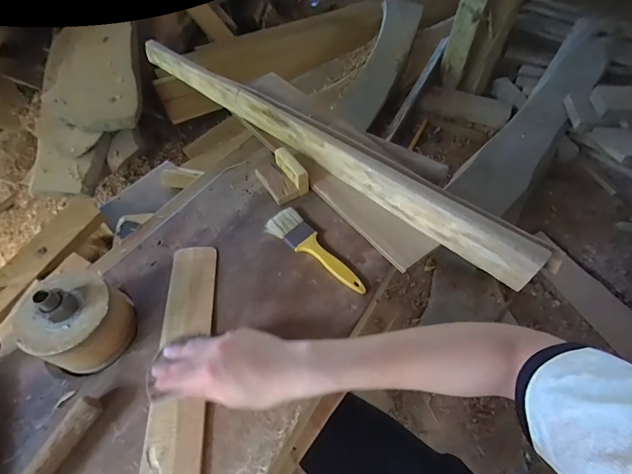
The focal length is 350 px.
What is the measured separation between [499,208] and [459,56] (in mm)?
947

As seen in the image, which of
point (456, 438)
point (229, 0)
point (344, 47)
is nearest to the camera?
point (456, 438)

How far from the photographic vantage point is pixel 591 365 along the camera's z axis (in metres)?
0.29

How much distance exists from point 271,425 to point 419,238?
31.3cm

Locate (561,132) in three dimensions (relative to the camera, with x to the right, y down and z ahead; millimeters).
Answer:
(1126, -479, 1597)

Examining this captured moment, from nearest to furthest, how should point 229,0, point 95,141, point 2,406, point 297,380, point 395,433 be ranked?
point 297,380 → point 2,406 → point 395,433 → point 95,141 → point 229,0

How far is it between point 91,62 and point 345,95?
3.848 ft

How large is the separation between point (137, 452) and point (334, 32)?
238.4cm

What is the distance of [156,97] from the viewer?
5.531 ft

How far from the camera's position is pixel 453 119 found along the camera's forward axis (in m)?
1.82

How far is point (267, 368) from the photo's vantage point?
35.4 cm

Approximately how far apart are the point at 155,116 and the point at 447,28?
1.75 meters

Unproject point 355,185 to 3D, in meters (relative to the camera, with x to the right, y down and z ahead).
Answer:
(0.064, -0.083, 0.560)

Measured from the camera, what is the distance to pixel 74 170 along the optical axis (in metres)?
1.37

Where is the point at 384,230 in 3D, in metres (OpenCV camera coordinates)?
(0.103, -0.010, 0.518)

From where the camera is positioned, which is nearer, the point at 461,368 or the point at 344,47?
the point at 461,368

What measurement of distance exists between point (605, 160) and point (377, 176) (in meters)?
1.40

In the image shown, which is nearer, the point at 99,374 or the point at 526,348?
the point at 526,348

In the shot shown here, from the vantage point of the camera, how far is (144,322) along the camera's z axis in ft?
1.51

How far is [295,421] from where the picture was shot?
395mm

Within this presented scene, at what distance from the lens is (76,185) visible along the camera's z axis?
1.37m

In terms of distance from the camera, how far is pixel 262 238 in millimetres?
526
